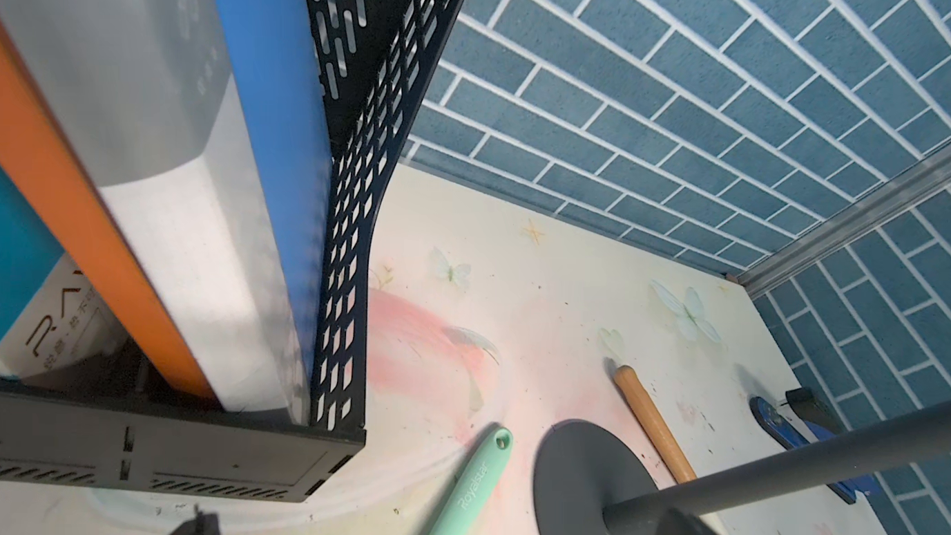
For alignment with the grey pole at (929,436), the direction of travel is right.
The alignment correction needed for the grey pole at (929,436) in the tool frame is 20.6 centimeters to the right and 6.0 centimeters down.
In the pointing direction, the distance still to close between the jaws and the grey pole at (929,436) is 8.0 centimeters.
